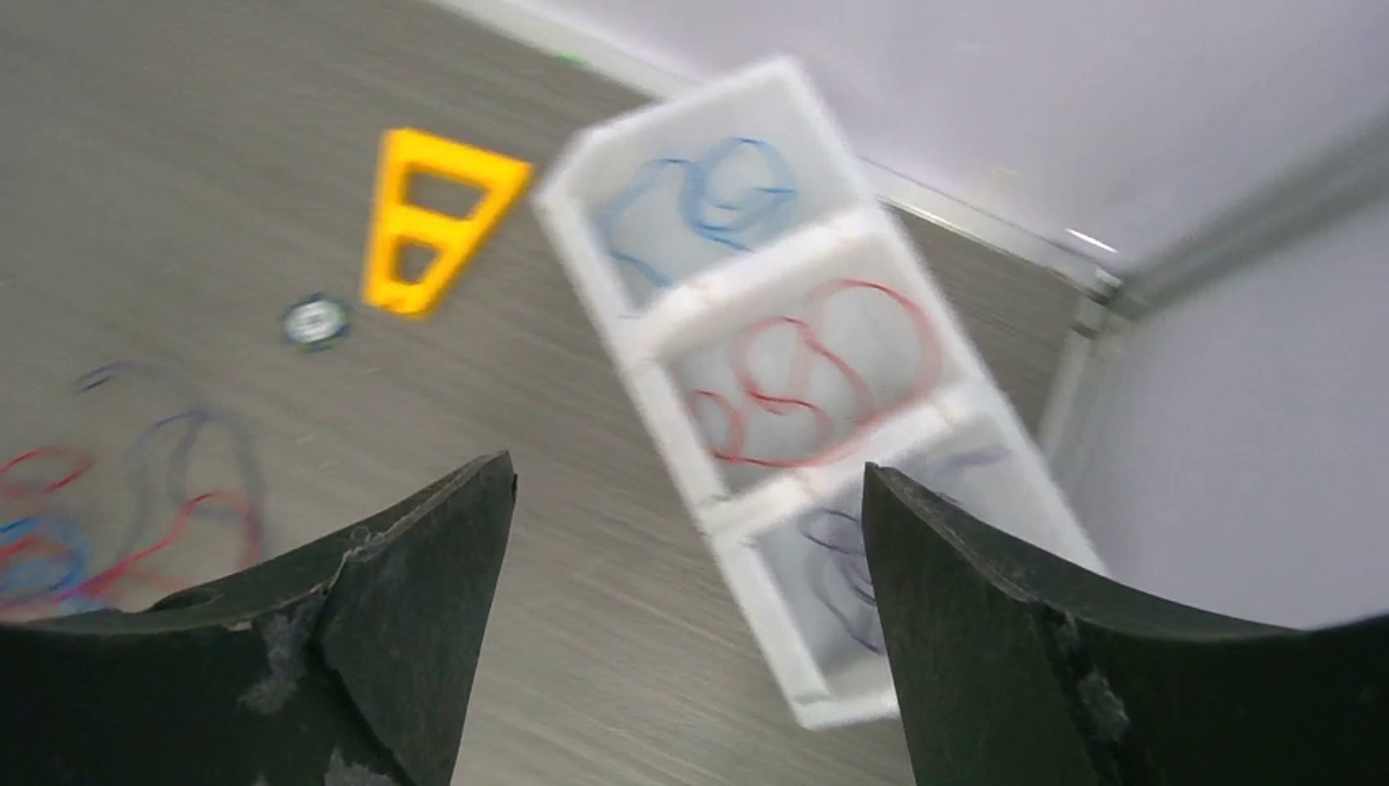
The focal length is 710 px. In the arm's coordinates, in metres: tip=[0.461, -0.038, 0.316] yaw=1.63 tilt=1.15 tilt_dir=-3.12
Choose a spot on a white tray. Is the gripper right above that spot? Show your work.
White tray: at (754, 277)
Going straight down, the gripper lands at: (654, 549)
Gap right in the picture ≈ 0.053 m
Gap up in the picture ≈ 0.148 m
Picture right, in the arm's axes = (cos(yaw), sin(yaw)) = (cos(1.63), sin(1.63)) = (-0.059, 0.998)
Picture up, in the arm's axes = (-sin(yaw), cos(yaw)) = (-0.998, -0.059)
Move = gap right × picture right + gap up × picture up = 0.053 × (-0.059, 0.998) + 0.148 × (-0.998, -0.059) = (-0.151, 0.044) m
New position = tip + move = (0.461, -0.038) + (-0.151, 0.044) = (0.310, 0.006) m
Length of the move = √((-0.151)² + 0.044²) = 0.157 m
Lined up (within 0.02 m)? 0.157 ≥ 0.02, so no
